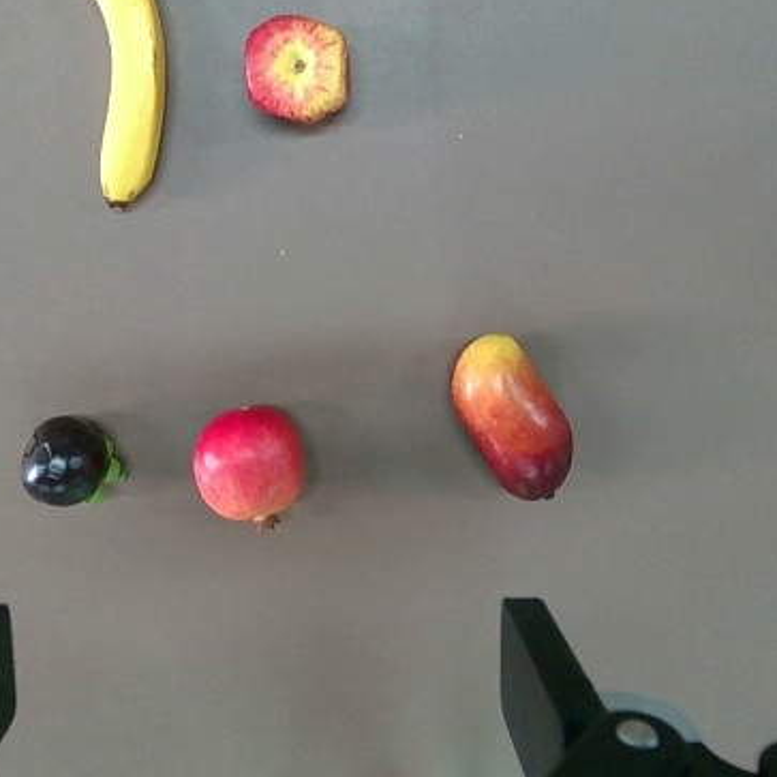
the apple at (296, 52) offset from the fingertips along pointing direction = 0.377 metres
